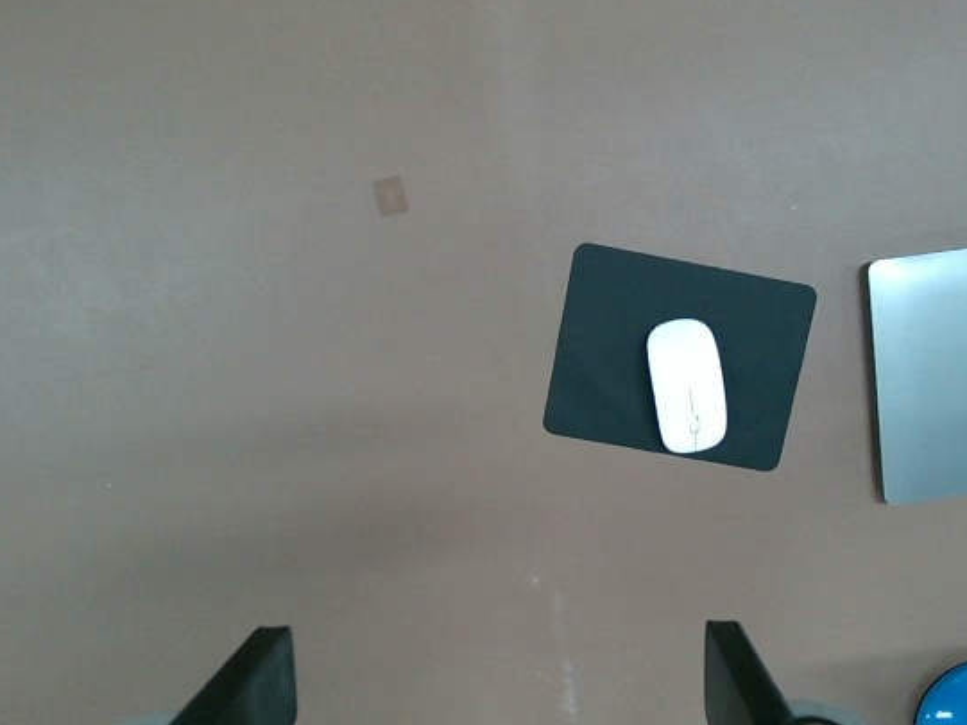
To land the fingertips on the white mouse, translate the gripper 4.9 inches to the right, 1.1 inches up and 16.1 inches forward.
